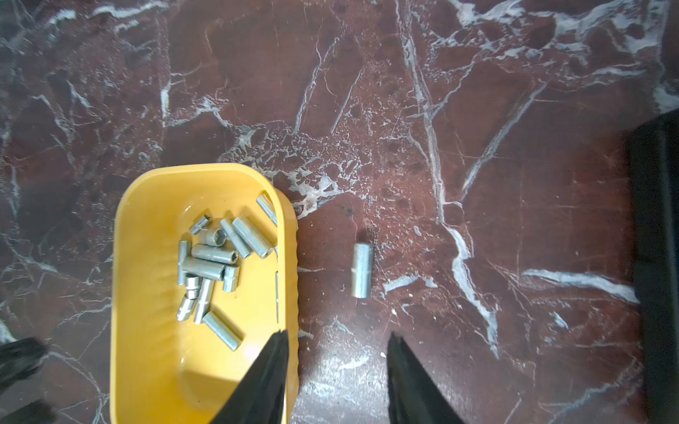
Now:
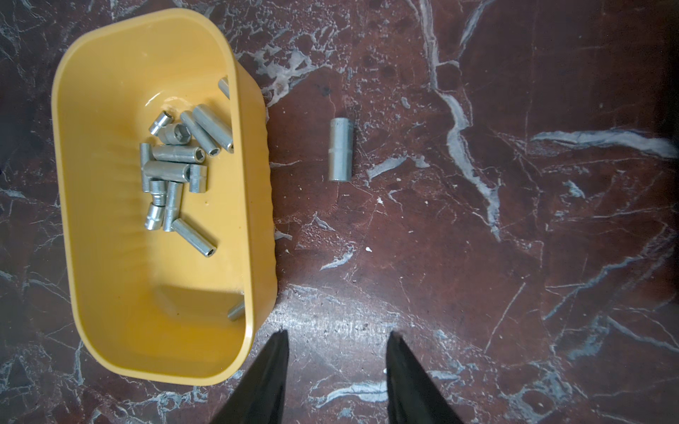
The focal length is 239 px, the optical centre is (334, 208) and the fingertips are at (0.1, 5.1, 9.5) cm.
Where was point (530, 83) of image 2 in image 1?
[520, 228]
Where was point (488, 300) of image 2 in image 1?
[490, 412]
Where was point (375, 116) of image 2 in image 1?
[391, 238]
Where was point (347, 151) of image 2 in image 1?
[367, 271]
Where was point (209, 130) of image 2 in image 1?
[245, 239]
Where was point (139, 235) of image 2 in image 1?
[170, 324]
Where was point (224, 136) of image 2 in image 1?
[259, 246]
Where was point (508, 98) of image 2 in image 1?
[502, 237]
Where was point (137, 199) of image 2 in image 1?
[172, 290]
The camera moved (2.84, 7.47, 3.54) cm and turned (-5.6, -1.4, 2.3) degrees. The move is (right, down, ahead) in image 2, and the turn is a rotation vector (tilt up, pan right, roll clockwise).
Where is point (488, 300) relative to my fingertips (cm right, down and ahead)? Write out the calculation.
Same point in image 1: (490, 412)
Lens distortion: small, but non-square pixels can throw off triangulation
Depth by eye: about 18.9 cm
Right of the camera: about 12.3 cm
Down from the camera: about 6.8 cm
Offset = (right, down, depth) - fingertips = (12.3, 6.8, 18.9) - (0.1, 5.1, 9.5) = (12.2, 1.7, 9.4) cm
Between the fingers? no
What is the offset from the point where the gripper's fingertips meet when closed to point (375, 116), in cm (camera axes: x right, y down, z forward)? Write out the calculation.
Same point in image 1: (391, 238)
Lens distortion: small, but non-square pixels can throw off triangulation
Depth by eye: about 20.0 cm
Right of the camera: about 3.4 cm
Down from the camera: about -7.2 cm
Offset = (right, down, depth) - fingertips = (3.4, -7.2, 20.0) - (0.1, 5.1, 9.5) = (3.3, -12.3, 10.5) cm
Between the fingers? no
